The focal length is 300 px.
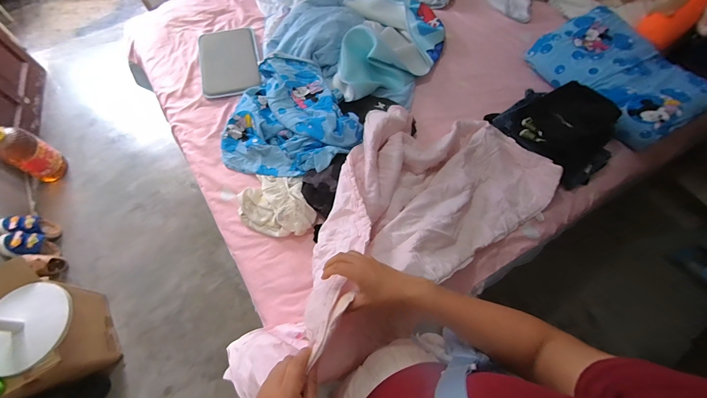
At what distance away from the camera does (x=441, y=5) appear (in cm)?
145.3

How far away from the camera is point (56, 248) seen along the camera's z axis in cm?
146.9

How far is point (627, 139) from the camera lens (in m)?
1.118

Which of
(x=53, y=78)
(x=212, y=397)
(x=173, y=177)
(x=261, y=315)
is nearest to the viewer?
(x=261, y=315)

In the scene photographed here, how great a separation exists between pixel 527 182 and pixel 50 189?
2.345 metres

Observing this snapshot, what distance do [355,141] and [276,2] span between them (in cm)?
92.2

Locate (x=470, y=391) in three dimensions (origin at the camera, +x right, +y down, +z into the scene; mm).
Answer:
(105, 173, 272)

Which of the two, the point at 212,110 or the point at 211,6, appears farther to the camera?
the point at 211,6

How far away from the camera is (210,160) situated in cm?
108.8

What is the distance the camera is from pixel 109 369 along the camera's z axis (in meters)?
1.229

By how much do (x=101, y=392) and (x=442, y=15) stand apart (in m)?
2.164

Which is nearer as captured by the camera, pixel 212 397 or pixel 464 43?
pixel 212 397

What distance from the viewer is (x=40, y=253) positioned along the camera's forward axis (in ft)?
4.619

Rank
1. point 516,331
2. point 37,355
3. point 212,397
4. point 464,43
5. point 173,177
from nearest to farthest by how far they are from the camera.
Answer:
point 516,331, point 37,355, point 212,397, point 464,43, point 173,177

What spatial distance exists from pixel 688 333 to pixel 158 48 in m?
2.718

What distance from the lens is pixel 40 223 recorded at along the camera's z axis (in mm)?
1448

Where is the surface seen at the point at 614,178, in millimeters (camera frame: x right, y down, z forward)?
(992, -80, 1153)

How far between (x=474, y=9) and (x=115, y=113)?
2473 mm

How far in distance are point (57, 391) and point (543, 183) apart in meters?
1.865

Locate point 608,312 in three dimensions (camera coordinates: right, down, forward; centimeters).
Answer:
(133.5, 59.3, 158.8)

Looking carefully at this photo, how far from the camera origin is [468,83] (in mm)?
1338

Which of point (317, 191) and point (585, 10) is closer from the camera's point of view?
point (317, 191)

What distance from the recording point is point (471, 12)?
1.455m
